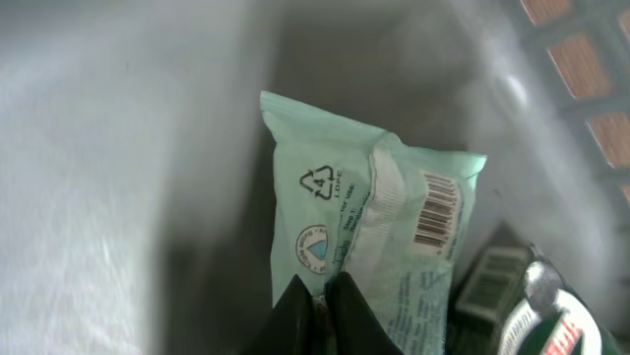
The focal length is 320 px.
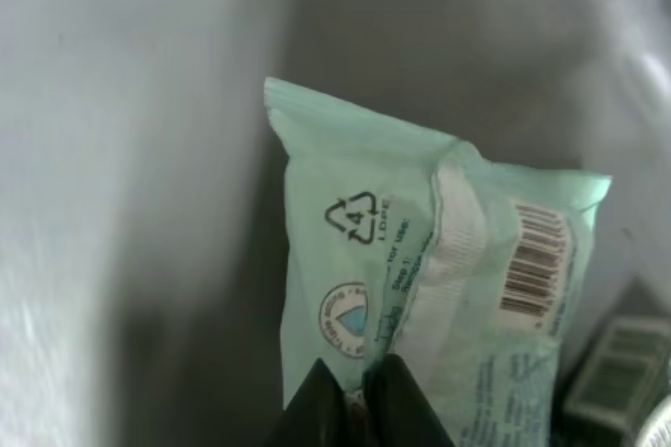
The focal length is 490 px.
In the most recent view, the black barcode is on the right.
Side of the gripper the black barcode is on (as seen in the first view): right
